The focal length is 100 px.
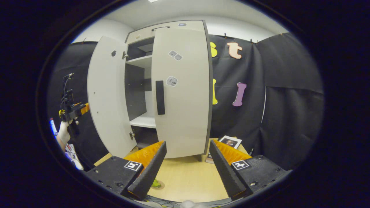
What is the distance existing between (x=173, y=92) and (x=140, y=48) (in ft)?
1.898

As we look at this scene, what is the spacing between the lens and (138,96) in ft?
2.062

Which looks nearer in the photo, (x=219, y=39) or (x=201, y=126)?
(x=201, y=126)

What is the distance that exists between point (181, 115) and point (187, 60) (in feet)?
0.902

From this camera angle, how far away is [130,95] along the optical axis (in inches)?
20.91

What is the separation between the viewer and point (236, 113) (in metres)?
0.931

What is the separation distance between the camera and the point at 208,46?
13.74 inches

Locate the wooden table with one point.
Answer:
(187, 179)

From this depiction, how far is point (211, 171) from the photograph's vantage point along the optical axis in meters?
0.414

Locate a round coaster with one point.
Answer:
[162,186]

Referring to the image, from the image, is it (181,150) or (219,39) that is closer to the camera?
(181,150)

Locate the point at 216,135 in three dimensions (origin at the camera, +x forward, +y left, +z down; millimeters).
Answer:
(1021, -368, 391)

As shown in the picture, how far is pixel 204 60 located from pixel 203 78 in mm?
100

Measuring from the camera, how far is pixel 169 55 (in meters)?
0.331

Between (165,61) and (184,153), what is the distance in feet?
1.742

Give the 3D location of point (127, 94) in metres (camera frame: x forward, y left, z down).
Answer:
(0.502, 0.370, -0.087)

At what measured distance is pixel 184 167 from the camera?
0.468m

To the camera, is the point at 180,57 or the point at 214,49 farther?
the point at 214,49

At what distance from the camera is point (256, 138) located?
0.911 m
